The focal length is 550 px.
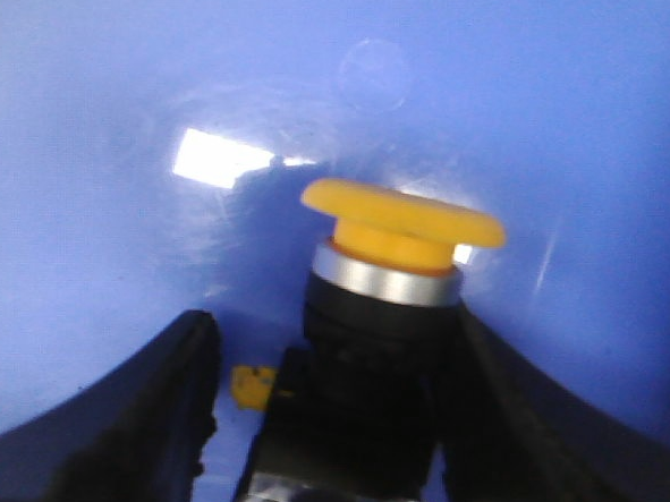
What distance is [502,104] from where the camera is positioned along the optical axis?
0.127 meters

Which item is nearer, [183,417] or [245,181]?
[183,417]

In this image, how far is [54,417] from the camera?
0.078 metres

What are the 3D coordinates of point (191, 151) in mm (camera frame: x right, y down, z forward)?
(-34, -23, 129)

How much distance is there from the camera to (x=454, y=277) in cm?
10.8

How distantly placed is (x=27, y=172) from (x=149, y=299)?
4.1 cm

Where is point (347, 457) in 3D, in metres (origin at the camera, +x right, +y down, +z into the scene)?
(0.002, 0.038, 0.105)

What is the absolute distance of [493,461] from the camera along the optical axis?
0.297 ft

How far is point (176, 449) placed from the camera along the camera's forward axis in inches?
3.93

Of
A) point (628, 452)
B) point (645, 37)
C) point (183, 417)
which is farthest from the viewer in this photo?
point (645, 37)

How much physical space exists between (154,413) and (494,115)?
3.72 inches

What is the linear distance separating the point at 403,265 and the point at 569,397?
35 mm

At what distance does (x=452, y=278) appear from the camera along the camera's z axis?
108 mm

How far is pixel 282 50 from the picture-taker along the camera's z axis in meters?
0.127

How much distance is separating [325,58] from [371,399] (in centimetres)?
7.6

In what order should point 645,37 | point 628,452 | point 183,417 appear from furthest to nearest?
1. point 645,37
2. point 183,417
3. point 628,452

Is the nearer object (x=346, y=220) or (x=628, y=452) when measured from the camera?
(x=628, y=452)

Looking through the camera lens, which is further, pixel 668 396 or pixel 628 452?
pixel 668 396

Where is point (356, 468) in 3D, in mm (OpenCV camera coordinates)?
(4, 39, 104)

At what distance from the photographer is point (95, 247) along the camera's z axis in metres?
0.132

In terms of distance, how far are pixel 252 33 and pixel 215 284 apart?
59 millimetres

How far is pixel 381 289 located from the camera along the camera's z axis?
102 millimetres

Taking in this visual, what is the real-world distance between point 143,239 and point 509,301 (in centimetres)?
8.7
